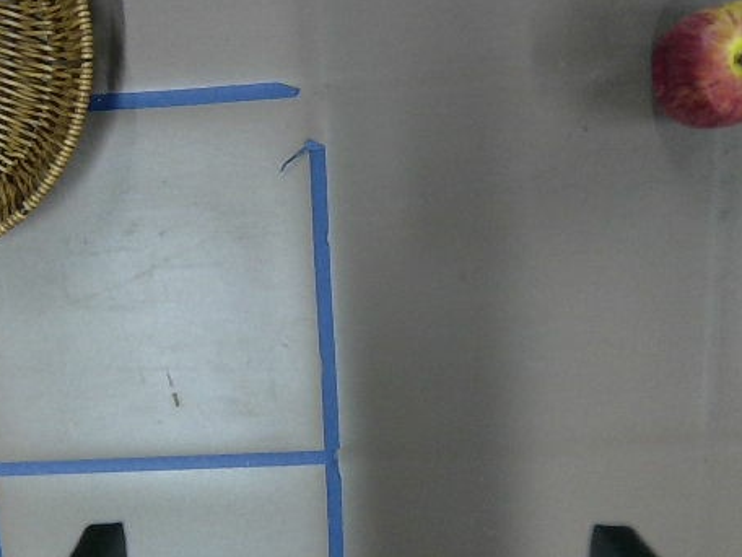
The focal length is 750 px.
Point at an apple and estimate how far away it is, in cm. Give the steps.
Position in the image: (724, 62)
Edges: (724, 5), (724, 124)
Size in the image = 124 - 5 = 119 px
Real size ≈ 5.8 cm
Distance = focal length × real size / size in the image = 750 × 5.8 / 119 = 36.6 cm
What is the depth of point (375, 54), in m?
0.442
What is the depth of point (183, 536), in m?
0.505
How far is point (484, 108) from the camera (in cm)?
44.4
